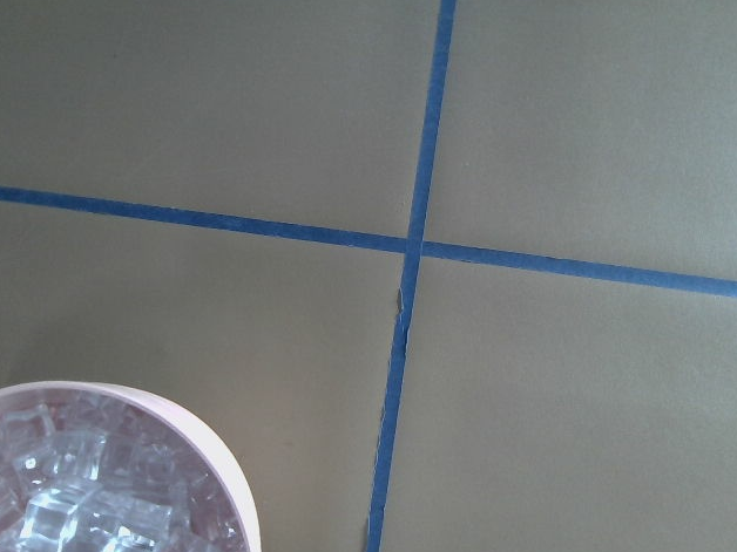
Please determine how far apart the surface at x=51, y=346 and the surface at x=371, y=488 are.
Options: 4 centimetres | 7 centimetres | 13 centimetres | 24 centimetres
24 centimetres
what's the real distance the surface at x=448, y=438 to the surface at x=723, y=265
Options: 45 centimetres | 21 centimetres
21 centimetres
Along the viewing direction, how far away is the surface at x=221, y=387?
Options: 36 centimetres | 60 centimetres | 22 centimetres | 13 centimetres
36 centimetres
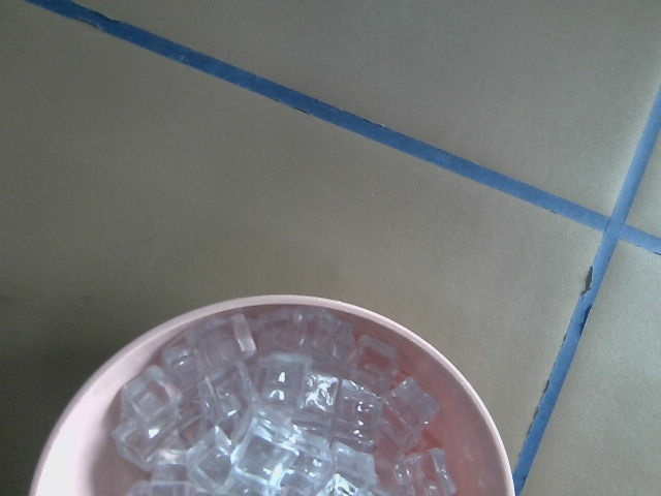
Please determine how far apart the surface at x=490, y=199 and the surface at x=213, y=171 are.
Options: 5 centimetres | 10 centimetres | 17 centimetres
17 centimetres
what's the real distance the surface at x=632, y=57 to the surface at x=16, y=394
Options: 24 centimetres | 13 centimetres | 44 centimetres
44 centimetres
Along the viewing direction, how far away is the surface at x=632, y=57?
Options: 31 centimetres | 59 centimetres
31 centimetres
